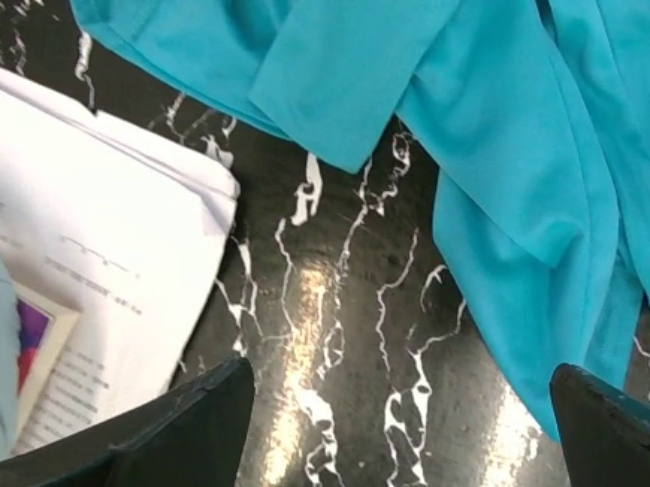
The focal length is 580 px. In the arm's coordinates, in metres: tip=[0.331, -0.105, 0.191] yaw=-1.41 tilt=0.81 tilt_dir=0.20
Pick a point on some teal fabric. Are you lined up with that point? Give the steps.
Teal fabric: pixel (602, 93)
Going straight down, the gripper lands at: (420, 320)
Error right in the image: about 0.092 m
Error up in the image: about 0.120 m
Image right, in the arm's axes = (cos(yaw), sin(yaw)) = (cos(-1.41), sin(-1.41)) = (0.160, -0.987)
Image up, in the arm's axes = (-sin(yaw), cos(yaw)) = (0.987, 0.160)
Move = error right * image right + error up * image up = 0.092 * (0.160, -0.987) + 0.120 * (0.987, 0.160) = (0.133, -0.072) m
New position = tip + move = (0.331, -0.105) + (0.133, -0.072) = (0.464, -0.177) m
Distance to move = sqrt(0.133^2 + (-0.072)^2) = 0.151 m
Lined up (within 0.02 m)? 0.151 >= 0.02, so no
